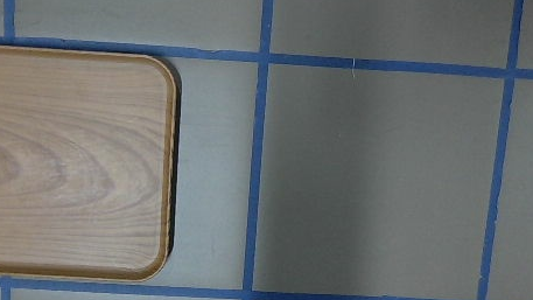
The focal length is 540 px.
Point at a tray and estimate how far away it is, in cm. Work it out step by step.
Location: (22, 159)
Endpoints: (15, 273), (27, 48)
Span in pixels = √((27 − 15)² + (273 − 48)²) = 225 px
Real span ≈ 22.2 cm
Depth = focal length × real span ÷ span in pixels = 540 × 22.2 ÷ 225 = 53.3 cm
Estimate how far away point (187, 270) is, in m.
0.542
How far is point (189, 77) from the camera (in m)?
0.519
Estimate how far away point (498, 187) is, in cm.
54.0
